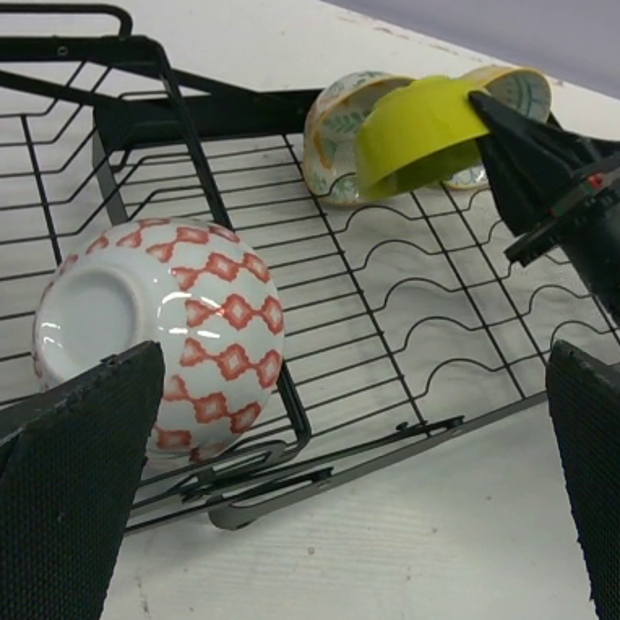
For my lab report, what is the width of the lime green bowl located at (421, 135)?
3.0 inches
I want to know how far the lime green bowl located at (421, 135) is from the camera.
14.4 inches
